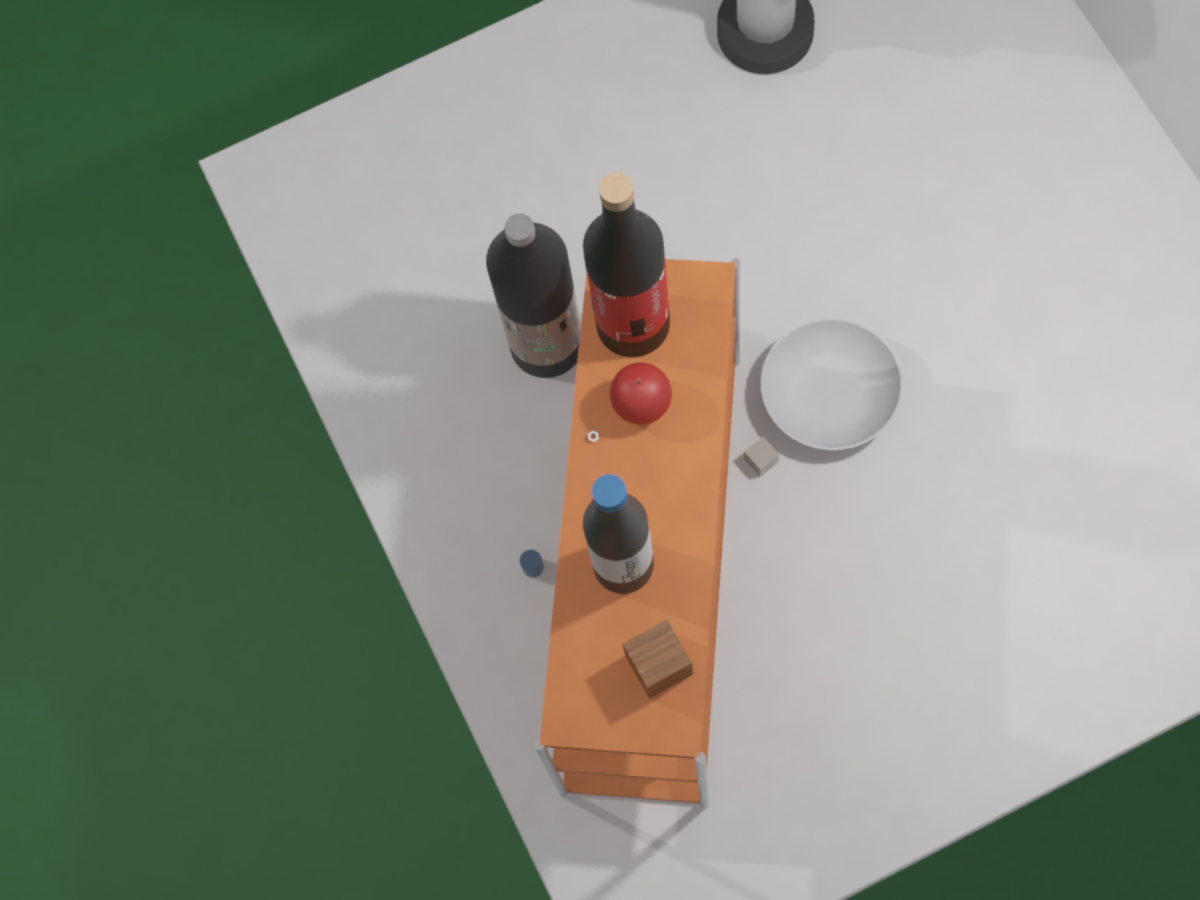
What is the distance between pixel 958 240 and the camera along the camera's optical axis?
2.28m

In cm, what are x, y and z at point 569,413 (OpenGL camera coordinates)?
(-3.5, 4.2, -223.7)

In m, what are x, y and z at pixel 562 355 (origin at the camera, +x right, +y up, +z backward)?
(-0.043, 0.108, -2.205)

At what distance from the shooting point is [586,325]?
6.483ft

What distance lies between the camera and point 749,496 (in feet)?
7.18

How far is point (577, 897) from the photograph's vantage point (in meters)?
2.05

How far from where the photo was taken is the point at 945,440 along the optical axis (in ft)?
7.21

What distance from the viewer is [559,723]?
6.037 feet

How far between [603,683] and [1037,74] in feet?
3.26

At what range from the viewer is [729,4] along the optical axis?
236.5 centimetres

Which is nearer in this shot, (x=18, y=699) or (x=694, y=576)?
(x=694, y=576)

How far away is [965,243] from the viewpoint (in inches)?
89.61

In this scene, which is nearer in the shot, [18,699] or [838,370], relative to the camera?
[838,370]

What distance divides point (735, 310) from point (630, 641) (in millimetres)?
450

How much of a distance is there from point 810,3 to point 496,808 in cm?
120.8

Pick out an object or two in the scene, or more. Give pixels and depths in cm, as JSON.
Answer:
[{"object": "cylinder", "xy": [531, 563], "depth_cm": 214.9}, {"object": "bottle", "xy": [535, 296], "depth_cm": 203.6}]

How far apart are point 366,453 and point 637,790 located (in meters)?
0.50
